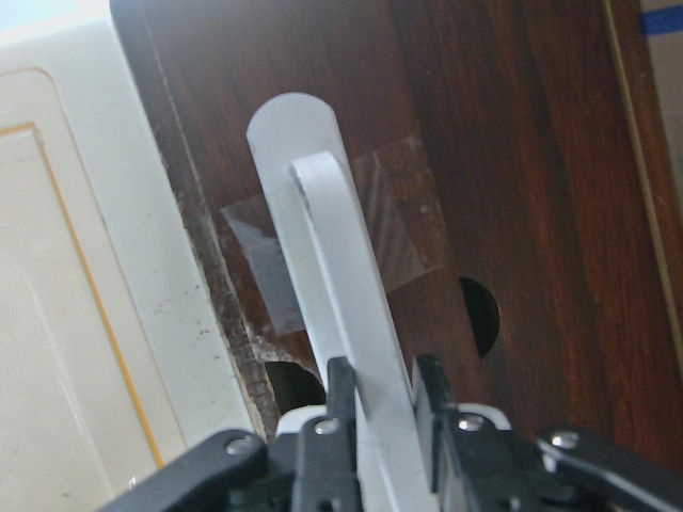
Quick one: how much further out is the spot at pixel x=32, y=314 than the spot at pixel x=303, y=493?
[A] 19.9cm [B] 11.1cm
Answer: B
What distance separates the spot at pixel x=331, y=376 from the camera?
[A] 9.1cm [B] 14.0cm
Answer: B
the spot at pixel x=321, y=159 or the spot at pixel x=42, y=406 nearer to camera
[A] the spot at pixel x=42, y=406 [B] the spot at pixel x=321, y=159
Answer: B
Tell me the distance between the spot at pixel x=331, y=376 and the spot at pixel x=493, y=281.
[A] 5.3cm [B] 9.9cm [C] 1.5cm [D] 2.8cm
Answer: B
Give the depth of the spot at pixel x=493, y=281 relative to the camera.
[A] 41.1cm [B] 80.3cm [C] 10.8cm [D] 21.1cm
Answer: D
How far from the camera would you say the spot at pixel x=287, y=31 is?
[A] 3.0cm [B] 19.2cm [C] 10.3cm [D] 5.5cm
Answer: B
